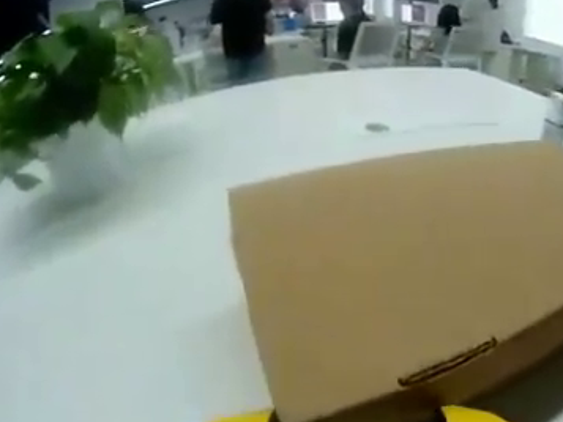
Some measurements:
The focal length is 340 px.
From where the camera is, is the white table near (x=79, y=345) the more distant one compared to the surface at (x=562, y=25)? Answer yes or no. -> no
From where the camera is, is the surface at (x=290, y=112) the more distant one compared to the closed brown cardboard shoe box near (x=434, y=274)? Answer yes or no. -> yes
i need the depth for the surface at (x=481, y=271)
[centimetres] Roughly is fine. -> ~12 centimetres
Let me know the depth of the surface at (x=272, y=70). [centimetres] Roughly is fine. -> ~284 centimetres
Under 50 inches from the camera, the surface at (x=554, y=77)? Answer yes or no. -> no
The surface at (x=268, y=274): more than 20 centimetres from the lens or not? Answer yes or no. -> no
